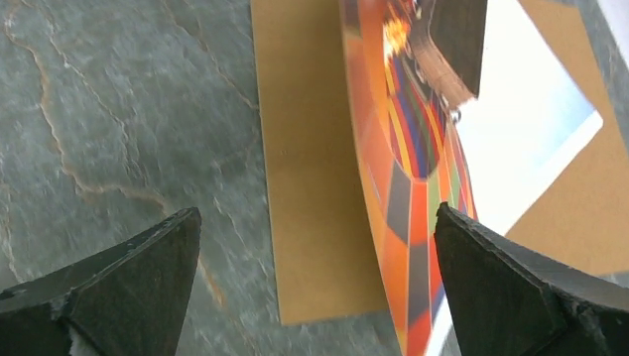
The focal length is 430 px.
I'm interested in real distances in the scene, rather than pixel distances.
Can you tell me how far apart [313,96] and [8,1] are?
200 millimetres

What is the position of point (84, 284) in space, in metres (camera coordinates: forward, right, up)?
(0.082, -0.044, -0.020)

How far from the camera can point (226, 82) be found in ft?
0.981

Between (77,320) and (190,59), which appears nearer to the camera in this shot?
(77,320)

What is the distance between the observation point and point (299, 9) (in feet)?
1.102

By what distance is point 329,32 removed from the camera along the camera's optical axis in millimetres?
341

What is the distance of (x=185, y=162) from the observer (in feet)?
0.894

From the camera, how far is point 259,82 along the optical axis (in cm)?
30.4

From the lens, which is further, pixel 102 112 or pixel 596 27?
pixel 596 27

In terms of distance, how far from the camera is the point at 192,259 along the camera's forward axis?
14.0cm

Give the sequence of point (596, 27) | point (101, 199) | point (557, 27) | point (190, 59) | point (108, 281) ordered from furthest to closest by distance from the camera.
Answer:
point (596, 27), point (557, 27), point (190, 59), point (101, 199), point (108, 281)

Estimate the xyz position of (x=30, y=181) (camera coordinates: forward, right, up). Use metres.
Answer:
(0.236, -0.156, -0.002)

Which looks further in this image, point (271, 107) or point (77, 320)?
point (271, 107)

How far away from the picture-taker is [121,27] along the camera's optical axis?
0.922ft

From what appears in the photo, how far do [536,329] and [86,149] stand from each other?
25.0 centimetres

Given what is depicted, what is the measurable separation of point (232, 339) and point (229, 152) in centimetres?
11.7

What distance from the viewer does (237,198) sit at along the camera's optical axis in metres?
0.278

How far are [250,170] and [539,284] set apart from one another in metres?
0.225

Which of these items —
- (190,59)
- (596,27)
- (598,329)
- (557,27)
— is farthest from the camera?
(596,27)

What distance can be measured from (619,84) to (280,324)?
48.9 cm

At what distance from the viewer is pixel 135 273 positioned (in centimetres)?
9.7

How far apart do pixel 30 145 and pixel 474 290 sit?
0.803ft

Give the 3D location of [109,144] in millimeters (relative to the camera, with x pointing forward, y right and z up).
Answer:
(258, -123, 20)
